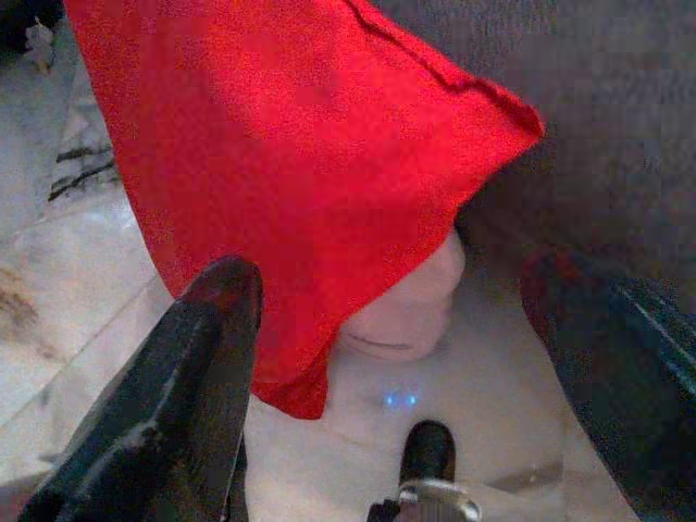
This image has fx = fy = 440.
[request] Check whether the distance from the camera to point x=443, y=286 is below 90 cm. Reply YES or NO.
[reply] YES
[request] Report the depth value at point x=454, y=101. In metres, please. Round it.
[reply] It's about 0.23 m away.
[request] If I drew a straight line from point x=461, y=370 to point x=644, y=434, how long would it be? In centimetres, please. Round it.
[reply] roughly 60 cm
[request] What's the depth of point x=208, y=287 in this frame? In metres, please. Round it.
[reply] Estimated at 0.08 m.
